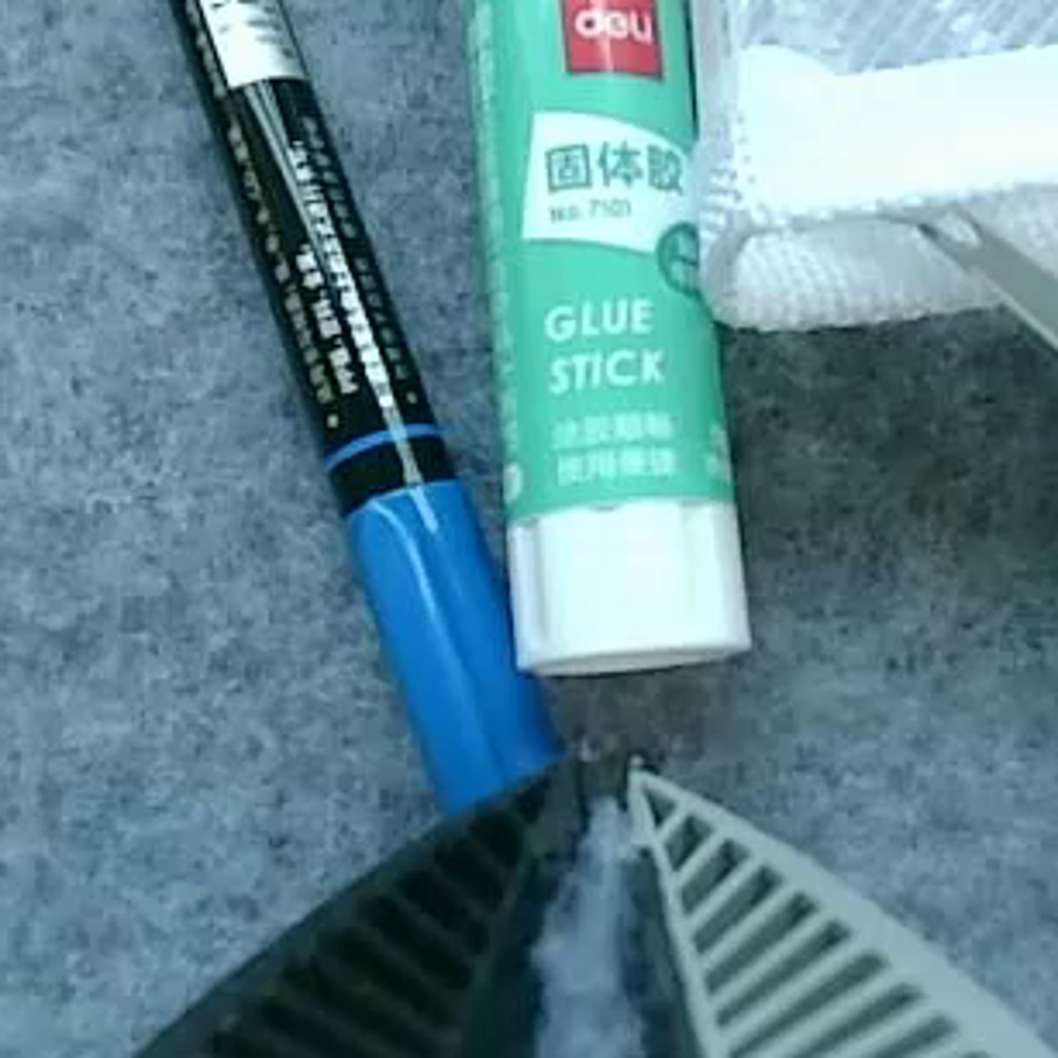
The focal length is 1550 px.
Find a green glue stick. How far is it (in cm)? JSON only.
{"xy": [608, 229], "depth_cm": 12.9}
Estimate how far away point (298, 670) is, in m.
0.149
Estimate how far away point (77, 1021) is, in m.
0.147
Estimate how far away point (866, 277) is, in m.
0.124
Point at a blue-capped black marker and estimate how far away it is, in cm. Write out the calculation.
Location: (298, 256)
Edges: (265, 283), (369, 247)
Size in pixels = sqrt((369 - 265)**2 + (283 - 247)**2) = 110 px
Real size ~ 1.1 cm
Distance = focal length * real size / size in pixels = 1550 * 1.1 / 110 = 15.5 cm
